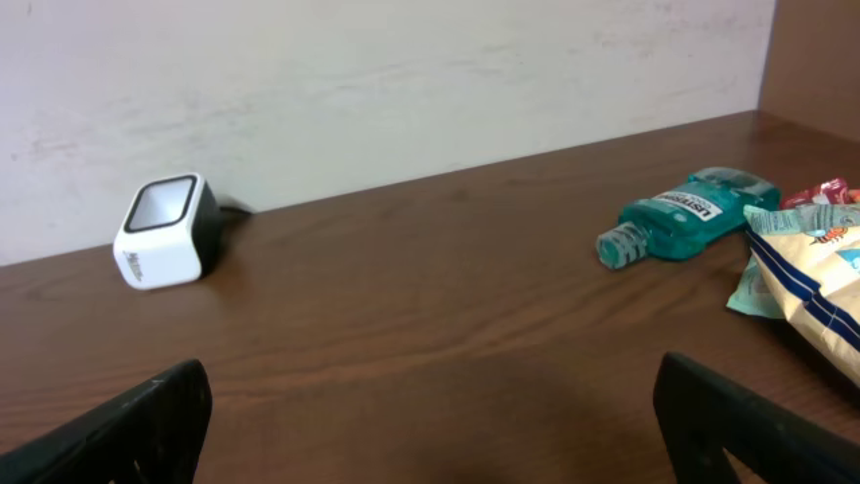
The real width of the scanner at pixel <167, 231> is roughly one hundred nineteen millimetres.
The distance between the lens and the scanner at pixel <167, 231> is four hundred fifty-four millimetres.
